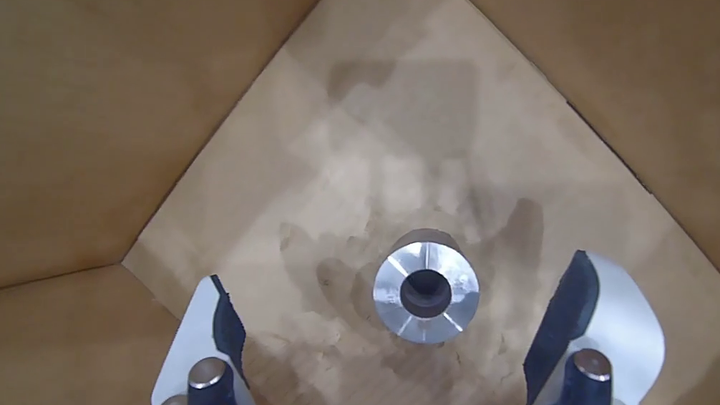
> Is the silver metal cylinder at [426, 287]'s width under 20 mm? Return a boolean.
false
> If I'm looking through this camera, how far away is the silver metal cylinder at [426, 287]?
0.14 m
